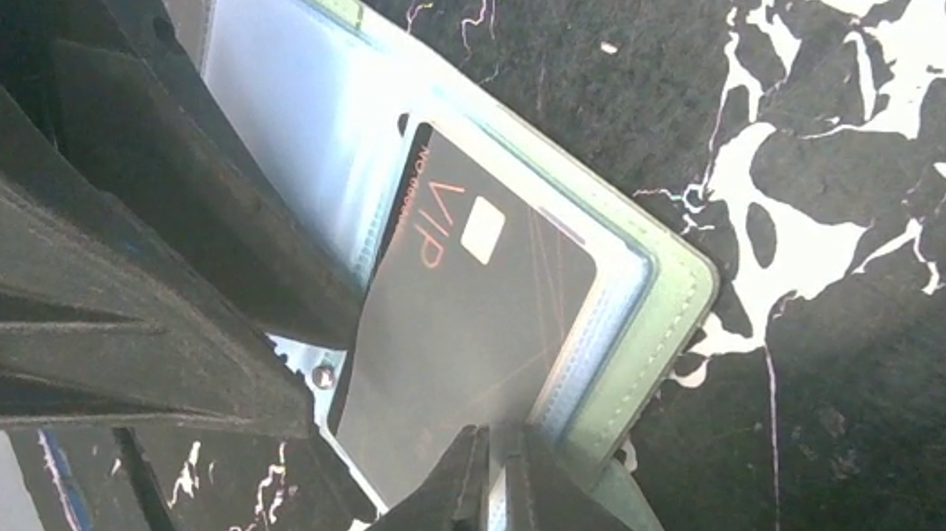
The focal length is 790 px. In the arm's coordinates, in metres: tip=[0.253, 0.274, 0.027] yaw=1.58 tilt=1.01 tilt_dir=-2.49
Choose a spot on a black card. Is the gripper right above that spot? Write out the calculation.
Black card: at (473, 322)
Where the gripper would land: (543, 426)
Offset right in the image ~ -0.011 m
Offset up in the image ~ 0.021 m
Image right, in the arm's axes = (cos(yaw), sin(yaw)) = (cos(1.58), sin(1.58)) = (-0.009, 1.000)
Image up, in the arm's axes = (-sin(yaw), cos(yaw)) = (-1.000, -0.009)
Move = offset right * image right + offset up * image up = -0.011 * (-0.009, 1.000) + 0.021 * (-1.000, -0.009) = (-0.021, -0.011) m
Target = tip + move = (0.253, 0.274) + (-0.021, -0.011) = (0.232, 0.263) m
Distance to move = sqrt((-0.021)**2 + (-0.011)**2) = 0.024 m
Lined up (within 0.02 m)? 0.024 >= 0.02, so no
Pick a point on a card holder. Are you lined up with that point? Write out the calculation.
Card holder: at (667, 298)
Where the gripper would land: (543, 426)
Offset right in the image ~ 0.030 m
Offset up in the image ~ 0.028 m
Image right, in the arm's axes = (cos(yaw), sin(yaw)) = (cos(1.58), sin(1.58)) = (-0.009, 1.000)
Image up, in the arm's axes = (-sin(yaw), cos(yaw)) = (-1.000, -0.009)
Move = offset right * image right + offset up * image up = 0.030 * (-0.009, 1.000) + 0.028 * (-1.000, -0.009) = (-0.028, 0.030) m
Target = tip + move = (0.253, 0.274) + (-0.028, 0.030) = (0.225, 0.304) m
Distance to move = sqrt((-0.028)**2 + 0.030**2) = 0.041 m
Lined up (within 0.02 m)? 0.041 >= 0.02, so no
